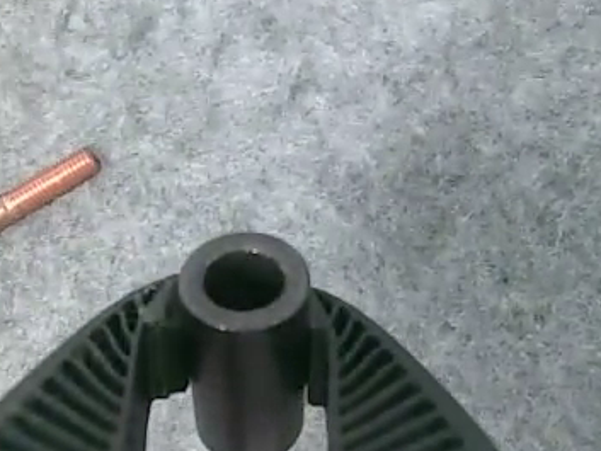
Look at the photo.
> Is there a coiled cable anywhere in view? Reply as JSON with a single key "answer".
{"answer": "no"}
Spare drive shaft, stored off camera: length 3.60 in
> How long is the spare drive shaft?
The spare drive shaft is 3.60 in long.
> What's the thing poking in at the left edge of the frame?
It's a copper-coloured threaded rod, possibly a bolt or stud.
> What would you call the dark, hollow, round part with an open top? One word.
Sleeve
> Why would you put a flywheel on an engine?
It stores rotational energy and smooths out the speed between power strokes.
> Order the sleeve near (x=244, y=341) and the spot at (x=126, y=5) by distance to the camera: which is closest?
sleeve near (x=244, y=341)
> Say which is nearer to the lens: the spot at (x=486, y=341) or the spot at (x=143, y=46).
spot at (x=486, y=341)
